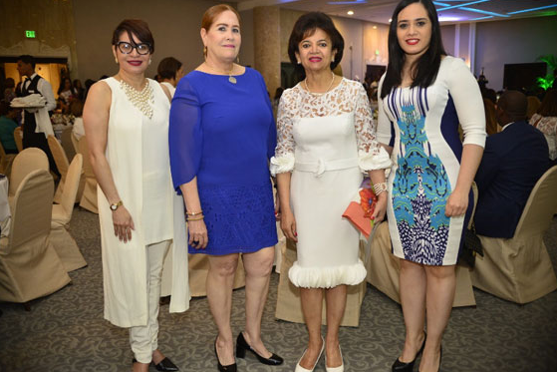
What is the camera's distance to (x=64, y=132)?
23.0 ft

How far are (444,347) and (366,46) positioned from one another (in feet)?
59.1

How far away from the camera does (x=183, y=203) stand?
2.29 meters

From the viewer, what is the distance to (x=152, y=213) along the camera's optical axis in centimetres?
218

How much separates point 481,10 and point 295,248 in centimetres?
1721

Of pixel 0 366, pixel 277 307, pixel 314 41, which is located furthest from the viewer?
pixel 277 307

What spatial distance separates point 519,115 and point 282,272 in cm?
189

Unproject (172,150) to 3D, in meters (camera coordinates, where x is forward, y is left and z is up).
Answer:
(2.06, 0.46, 0.16)

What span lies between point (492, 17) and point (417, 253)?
19.8m

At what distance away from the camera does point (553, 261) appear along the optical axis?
3932 mm

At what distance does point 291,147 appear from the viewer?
7.33ft

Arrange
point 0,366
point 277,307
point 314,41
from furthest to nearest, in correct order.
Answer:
1. point 277,307
2. point 0,366
3. point 314,41

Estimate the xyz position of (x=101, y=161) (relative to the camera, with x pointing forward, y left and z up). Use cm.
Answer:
(204, 76, 11)

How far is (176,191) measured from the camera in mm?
2208

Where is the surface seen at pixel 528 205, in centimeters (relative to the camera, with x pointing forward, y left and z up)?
(302, -157, -13)

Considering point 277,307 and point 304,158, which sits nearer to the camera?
point 304,158

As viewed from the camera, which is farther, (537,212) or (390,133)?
(537,212)

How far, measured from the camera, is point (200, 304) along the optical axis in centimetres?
329

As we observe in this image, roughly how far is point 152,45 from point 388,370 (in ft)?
6.39

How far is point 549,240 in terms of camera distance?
440 cm

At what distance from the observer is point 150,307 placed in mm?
2301

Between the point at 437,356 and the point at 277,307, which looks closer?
the point at 437,356

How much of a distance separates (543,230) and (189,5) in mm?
12726
